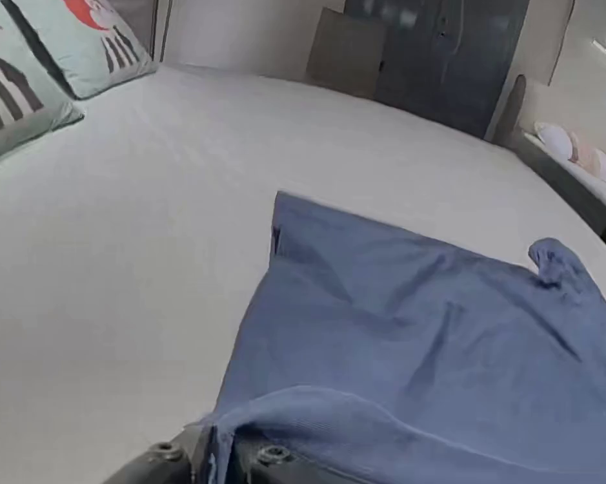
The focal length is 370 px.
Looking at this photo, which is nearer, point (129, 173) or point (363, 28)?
point (129, 173)

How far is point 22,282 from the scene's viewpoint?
26.8 cm

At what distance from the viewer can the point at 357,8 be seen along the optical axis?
2.445 m

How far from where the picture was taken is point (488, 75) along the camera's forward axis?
8.910ft

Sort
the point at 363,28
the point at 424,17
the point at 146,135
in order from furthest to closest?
the point at 424,17, the point at 363,28, the point at 146,135

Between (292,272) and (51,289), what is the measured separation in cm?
23.8

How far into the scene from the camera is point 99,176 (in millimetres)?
445

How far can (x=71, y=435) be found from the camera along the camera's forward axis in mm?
183

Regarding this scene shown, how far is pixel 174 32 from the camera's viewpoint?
2.411m

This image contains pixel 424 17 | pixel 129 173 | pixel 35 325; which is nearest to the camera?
pixel 35 325

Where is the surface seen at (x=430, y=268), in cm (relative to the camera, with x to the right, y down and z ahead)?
(16.3, 3.1, 45.2)

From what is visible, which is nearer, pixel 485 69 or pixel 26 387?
pixel 26 387

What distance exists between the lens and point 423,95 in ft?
9.338

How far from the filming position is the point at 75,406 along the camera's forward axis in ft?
0.659

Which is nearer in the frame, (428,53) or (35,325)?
(35,325)

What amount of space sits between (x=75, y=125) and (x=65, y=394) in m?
0.564

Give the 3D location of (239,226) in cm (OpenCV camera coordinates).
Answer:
(-7.4, -1.9, 42.6)

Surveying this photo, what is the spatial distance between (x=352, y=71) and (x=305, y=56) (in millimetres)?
909

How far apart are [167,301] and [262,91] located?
2.982ft

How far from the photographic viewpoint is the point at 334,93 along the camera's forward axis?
4.276 feet

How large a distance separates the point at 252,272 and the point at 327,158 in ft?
1.280

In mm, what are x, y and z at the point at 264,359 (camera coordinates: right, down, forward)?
(-29, 95, 284)

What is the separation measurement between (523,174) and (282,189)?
1.063m
